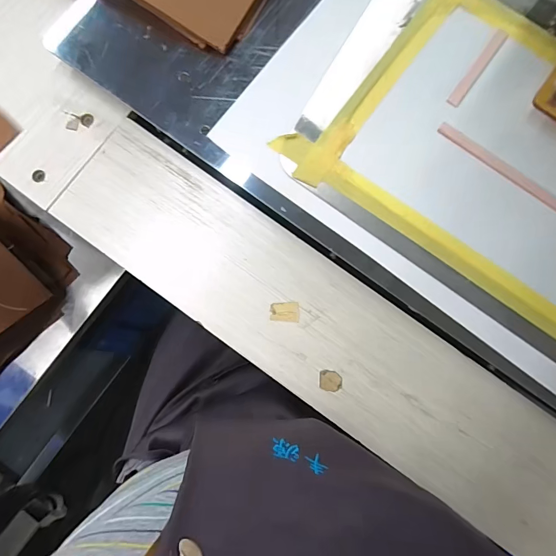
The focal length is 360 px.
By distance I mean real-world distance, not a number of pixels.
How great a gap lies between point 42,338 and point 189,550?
1.653 feet

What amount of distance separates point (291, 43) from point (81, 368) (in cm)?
113.7

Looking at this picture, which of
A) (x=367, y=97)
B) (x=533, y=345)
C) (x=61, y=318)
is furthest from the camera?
(x=61, y=318)

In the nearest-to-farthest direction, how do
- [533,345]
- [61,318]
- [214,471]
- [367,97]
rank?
[214,471] < [533,345] < [367,97] < [61,318]

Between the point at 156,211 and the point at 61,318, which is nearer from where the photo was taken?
the point at 156,211

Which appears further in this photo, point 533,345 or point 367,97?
point 367,97

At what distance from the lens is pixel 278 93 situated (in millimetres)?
321

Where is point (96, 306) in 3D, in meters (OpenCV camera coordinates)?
(-0.279, 0.044, 0.557)

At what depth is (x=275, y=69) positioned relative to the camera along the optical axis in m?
0.324

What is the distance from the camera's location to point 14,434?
1035 mm

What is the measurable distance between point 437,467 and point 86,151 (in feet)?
1.363

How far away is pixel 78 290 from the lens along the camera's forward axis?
558 millimetres

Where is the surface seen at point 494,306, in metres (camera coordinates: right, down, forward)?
(0.175, 0.023, 0.292)

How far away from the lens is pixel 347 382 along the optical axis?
12.20 inches

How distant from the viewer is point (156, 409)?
0.399 metres

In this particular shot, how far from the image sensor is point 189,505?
0.172 metres

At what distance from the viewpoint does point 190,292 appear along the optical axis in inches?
12.50

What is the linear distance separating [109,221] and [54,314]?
309mm

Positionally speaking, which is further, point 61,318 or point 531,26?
point 61,318

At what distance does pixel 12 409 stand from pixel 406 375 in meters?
0.561

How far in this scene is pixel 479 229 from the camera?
0.366m

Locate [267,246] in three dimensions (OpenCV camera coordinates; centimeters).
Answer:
(-1.0, -2.8, 32.2)

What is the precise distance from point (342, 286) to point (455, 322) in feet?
0.313
